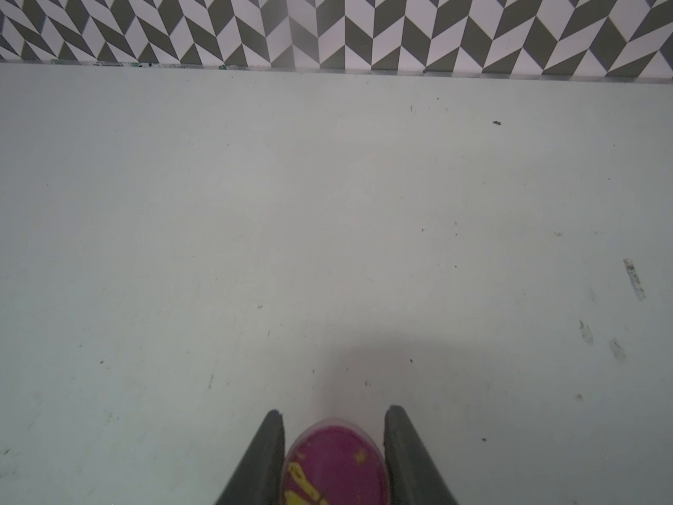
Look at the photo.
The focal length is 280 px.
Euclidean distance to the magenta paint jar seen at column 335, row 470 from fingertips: 0.5 in
